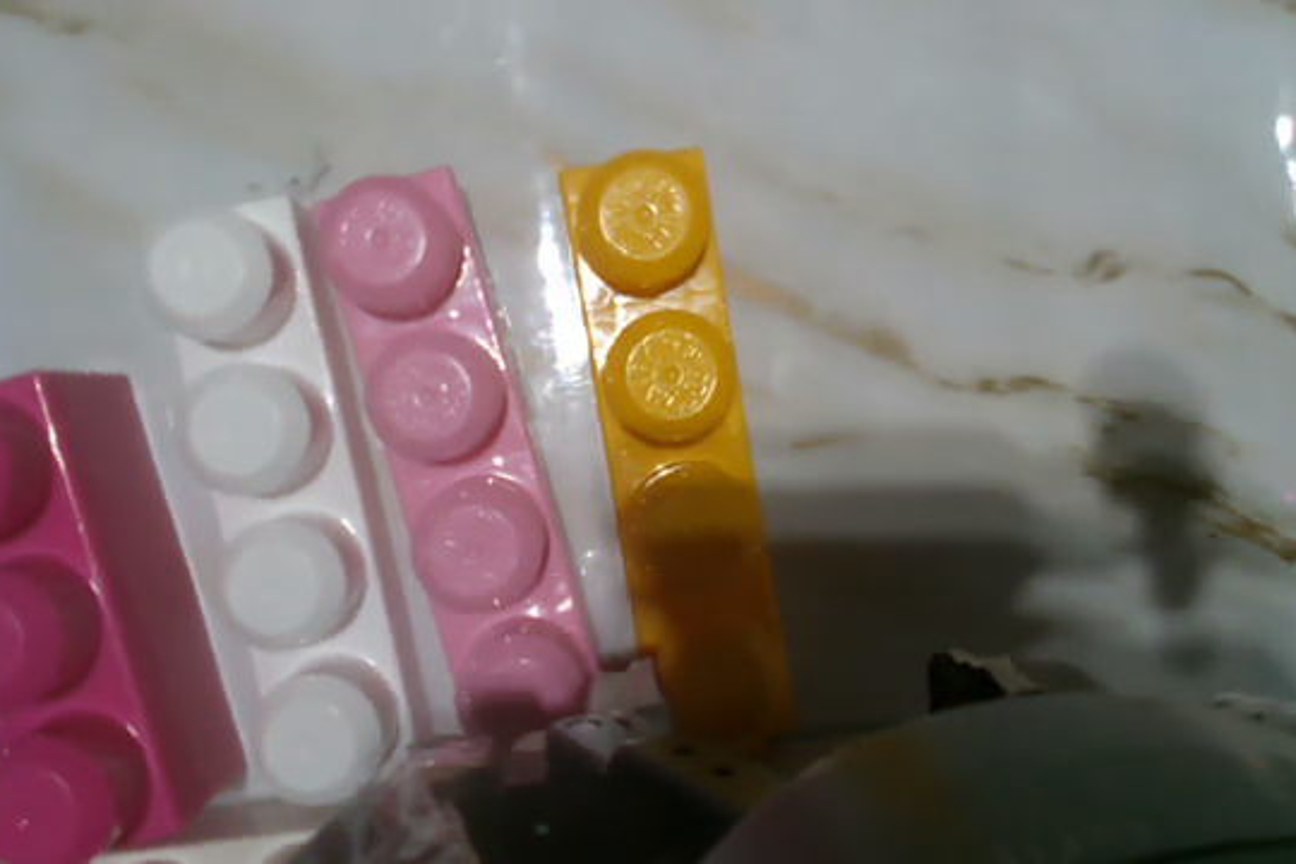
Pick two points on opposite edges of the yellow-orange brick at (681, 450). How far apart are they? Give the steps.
Real size: about 2.8 cm
Edges: (611, 462), (744, 440)
Apparent size = sqrt((744 - 611)^2 + (462 - 440)^2) = 135 px
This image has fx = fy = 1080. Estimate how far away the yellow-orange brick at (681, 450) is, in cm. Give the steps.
Depth = focal length * real size / apparent size = 1080 * 2.8 / 135 = 22.4 cm
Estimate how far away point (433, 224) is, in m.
0.216
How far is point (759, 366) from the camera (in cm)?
25.1
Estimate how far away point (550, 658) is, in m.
0.221
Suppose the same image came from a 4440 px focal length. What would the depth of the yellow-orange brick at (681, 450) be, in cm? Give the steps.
Depth = focal length * real size / apparent size = 4440 * 2.8 / 135 = 92.1 cm
